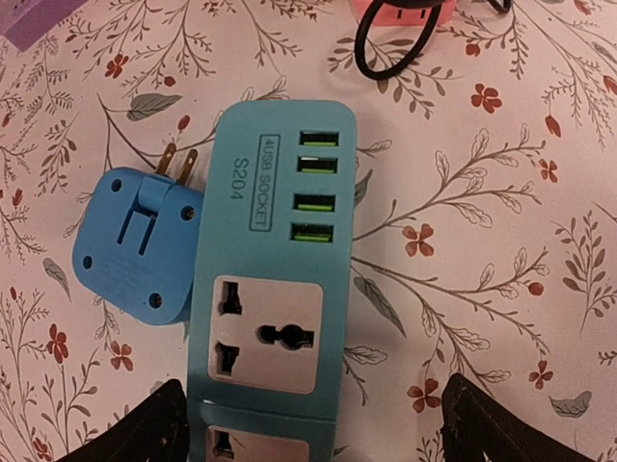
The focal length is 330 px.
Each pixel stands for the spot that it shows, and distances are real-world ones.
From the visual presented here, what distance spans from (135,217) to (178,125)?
5.2 centimetres

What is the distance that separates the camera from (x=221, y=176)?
105 mm

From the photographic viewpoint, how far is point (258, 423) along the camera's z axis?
0.290 feet

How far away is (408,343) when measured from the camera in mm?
118

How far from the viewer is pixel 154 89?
0.498 ft

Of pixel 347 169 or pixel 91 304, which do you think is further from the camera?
pixel 91 304

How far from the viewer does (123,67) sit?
0.520 ft

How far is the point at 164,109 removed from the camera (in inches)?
5.84

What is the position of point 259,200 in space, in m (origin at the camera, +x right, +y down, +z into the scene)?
(-0.016, -0.009, 0.102)

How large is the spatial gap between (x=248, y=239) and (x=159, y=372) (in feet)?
0.26

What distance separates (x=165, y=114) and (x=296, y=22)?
8.4 cm

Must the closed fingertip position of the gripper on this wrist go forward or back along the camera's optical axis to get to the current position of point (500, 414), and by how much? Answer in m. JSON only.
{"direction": "back", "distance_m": 0.030}

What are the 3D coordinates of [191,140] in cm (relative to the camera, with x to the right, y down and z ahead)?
(-5.5, -4.1, 14.3)

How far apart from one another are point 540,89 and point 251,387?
0.621ft

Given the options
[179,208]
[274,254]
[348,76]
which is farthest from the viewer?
[348,76]

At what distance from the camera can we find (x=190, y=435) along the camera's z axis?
8.9 cm

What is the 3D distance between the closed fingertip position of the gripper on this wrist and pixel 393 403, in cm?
4.0

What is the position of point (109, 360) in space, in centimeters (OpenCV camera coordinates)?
(-9.4, 6.2, 12.6)

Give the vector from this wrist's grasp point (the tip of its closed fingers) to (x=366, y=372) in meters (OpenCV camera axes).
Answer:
(0.021, 0.002, 0.024)

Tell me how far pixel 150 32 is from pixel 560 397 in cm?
29.6

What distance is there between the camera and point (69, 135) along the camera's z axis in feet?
0.50

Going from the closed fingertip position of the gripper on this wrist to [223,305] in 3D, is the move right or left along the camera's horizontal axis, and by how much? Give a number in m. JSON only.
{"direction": "left", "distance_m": 0.028}

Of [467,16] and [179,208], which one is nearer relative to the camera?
[179,208]

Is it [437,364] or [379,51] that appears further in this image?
[379,51]

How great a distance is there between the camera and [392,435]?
0.11 metres

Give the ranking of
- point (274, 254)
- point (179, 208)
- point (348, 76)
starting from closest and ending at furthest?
1. point (274, 254)
2. point (179, 208)
3. point (348, 76)

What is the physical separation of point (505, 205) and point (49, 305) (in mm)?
229
